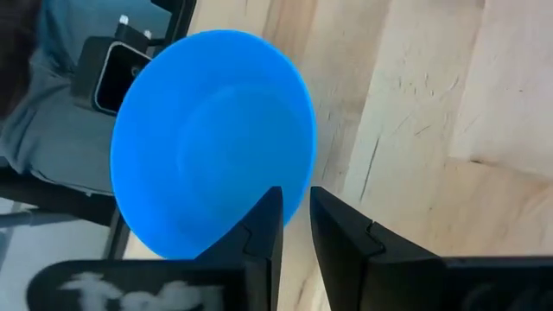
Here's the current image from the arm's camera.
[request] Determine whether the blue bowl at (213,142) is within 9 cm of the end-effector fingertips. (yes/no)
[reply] yes
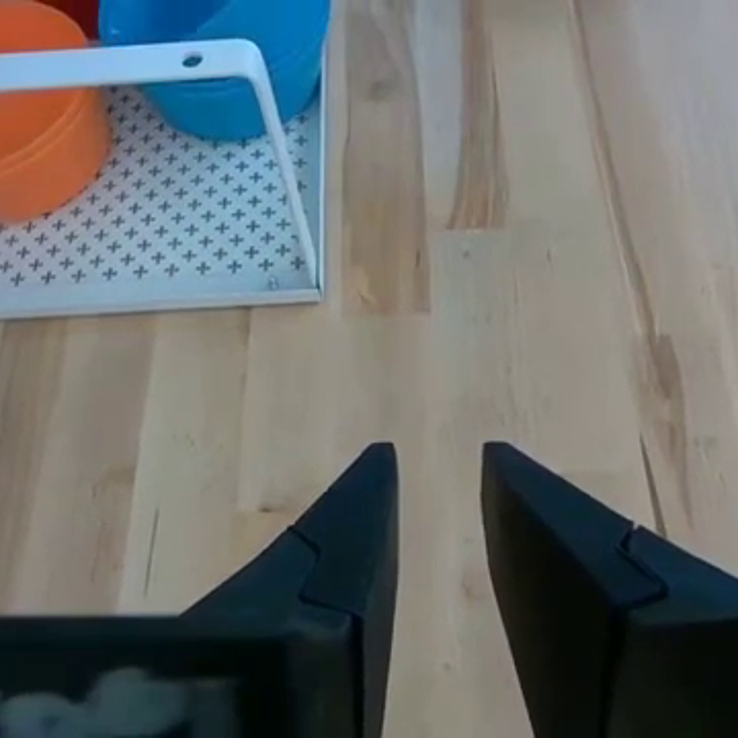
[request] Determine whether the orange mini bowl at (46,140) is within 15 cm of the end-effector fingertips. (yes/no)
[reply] no
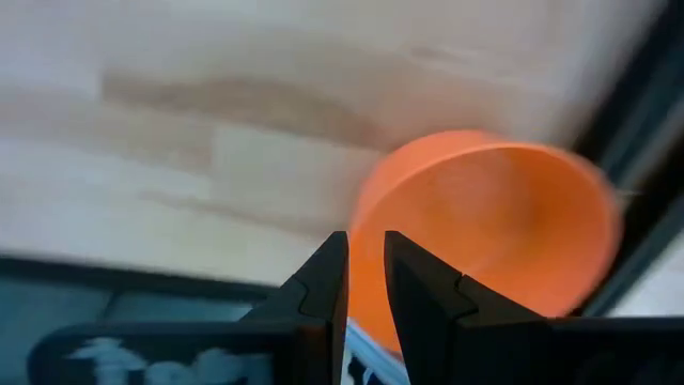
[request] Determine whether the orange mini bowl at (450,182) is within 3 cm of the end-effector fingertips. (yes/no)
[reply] no
